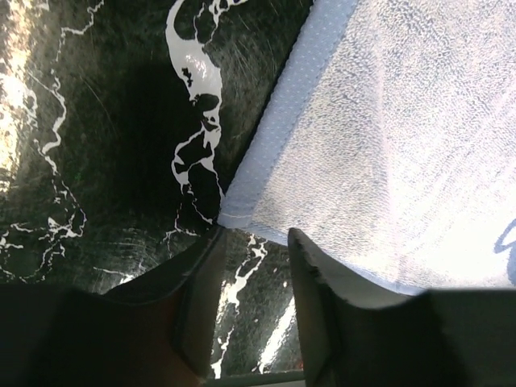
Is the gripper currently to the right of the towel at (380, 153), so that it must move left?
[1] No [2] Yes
[1]
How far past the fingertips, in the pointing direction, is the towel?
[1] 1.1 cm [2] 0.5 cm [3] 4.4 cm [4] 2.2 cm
[3]
